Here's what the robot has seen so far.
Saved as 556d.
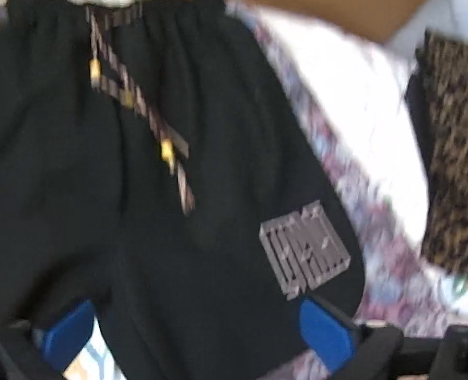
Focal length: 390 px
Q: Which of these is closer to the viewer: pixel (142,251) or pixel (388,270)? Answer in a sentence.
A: Pixel (142,251) is closer to the camera.
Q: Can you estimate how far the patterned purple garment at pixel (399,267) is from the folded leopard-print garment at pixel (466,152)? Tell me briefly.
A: About 17.2 cm, straight-line.
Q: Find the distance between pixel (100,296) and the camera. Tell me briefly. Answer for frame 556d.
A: Approximately 29.8 cm.
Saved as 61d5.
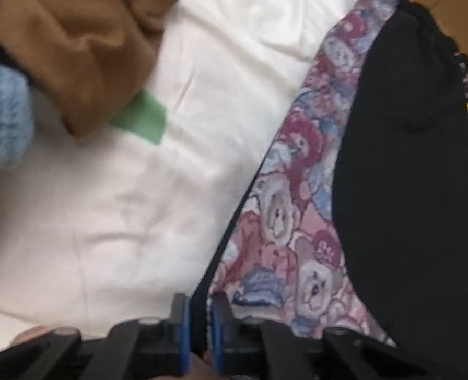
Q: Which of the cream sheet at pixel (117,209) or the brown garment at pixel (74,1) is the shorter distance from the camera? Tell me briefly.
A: The brown garment, it seems.
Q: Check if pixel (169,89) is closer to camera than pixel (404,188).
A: yes
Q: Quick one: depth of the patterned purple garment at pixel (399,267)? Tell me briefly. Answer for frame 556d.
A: Somewhere near 38.3 cm.
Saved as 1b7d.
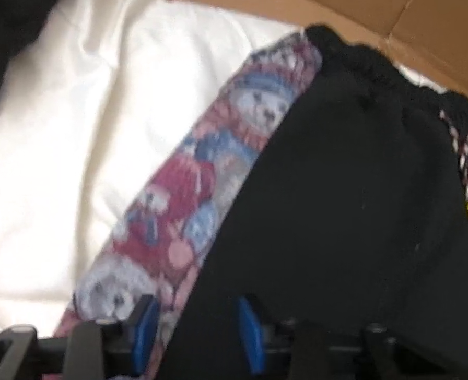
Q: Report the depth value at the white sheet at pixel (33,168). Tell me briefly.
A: 16.1 cm from the camera.
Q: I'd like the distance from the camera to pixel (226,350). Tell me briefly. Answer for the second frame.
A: 9.4 cm, roughly.
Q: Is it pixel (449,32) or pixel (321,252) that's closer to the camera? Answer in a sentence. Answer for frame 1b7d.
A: Pixel (321,252) is in front.
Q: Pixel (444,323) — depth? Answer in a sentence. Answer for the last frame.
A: It's 17.8 cm away.
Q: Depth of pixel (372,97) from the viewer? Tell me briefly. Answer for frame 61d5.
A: Close to 31.4 cm.
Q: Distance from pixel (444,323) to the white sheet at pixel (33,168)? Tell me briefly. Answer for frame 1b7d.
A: Close to 21.9 cm.
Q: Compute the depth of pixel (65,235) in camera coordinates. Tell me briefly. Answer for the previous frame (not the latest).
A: 18.0 cm from the camera.
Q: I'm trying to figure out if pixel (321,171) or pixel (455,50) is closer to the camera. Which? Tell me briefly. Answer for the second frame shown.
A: Pixel (321,171), it seems.
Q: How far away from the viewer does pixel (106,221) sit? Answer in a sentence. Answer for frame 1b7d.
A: It's roughly 16.7 cm from the lens.
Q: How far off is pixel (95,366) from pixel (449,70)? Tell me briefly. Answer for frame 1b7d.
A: Looks like 47.3 cm.
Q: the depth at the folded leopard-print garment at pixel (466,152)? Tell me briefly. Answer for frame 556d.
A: Roughly 41.7 cm.
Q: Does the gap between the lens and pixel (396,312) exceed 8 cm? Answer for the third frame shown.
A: yes
